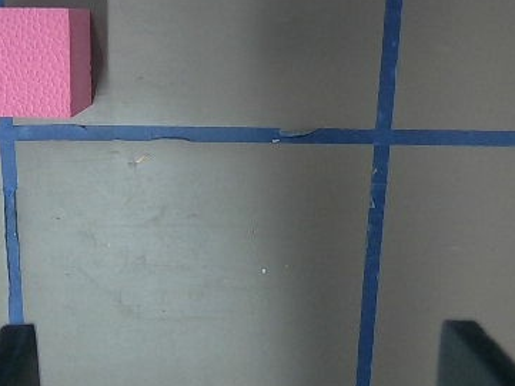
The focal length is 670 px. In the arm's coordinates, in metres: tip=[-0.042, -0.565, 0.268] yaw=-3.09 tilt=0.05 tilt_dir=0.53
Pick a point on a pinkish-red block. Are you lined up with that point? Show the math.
Pinkish-red block: at (24, 56)
Spot straight below the gripper: (235, 136)
Offset right in the image ~ -0.112 m
Offset up in the image ~ 0.055 m
Image right, in the arm's axes = (cos(yaw), sin(yaw)) = (cos(-3.09), sin(-3.09)) = (-0.999, -0.052)
Image up, in the arm's axes = (-sin(yaw), cos(yaw)) = (0.052, -0.999)
Move = offset right * image right + offset up * image up = -0.112 * (-0.999, -0.052) + 0.055 * (0.052, -0.999) = (0.115, -0.049) m
Goal = tip + move = (-0.042, -0.565) + (0.115, -0.049) = (0.073, -0.614) m
Distance to move = sqrt(0.115**2 + (-0.049)**2) = 0.125 m
Lined up (within 0.02 m)? 0.125 >= 0.02, so no
